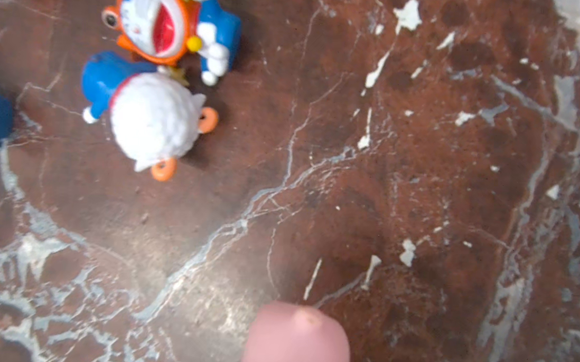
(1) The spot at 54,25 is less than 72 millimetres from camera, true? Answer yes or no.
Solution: no
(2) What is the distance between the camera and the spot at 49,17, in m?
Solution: 0.154
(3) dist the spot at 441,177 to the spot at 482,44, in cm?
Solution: 4.7
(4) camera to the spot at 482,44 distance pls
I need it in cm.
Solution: 13.1
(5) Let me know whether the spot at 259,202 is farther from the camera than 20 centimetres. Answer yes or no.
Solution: no
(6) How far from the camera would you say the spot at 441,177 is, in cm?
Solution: 13.1
